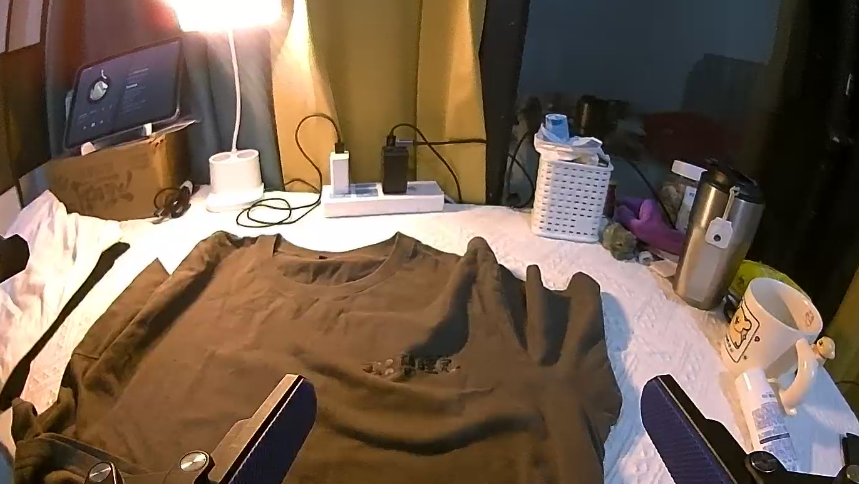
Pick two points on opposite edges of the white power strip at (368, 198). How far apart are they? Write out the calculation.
True span ≈ 18.6 cm
Opposite edges: (321, 201), (444, 194)
Span in pixels = √((444 − 321)² + (201 − 194)²) = 123 px
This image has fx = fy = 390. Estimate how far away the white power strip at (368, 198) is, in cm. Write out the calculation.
Depth = focal length × true span ÷ span in pixels = 390 × 18.6 ÷ 123 = 59.0 cm
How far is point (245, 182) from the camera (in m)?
0.55
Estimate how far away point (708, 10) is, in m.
0.49
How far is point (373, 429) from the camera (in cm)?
25.3
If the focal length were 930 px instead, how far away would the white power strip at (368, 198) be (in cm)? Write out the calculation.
Depth = focal length × true span ÷ span in pixels = 930 × 18.6 ÷ 123 = 140.6 cm
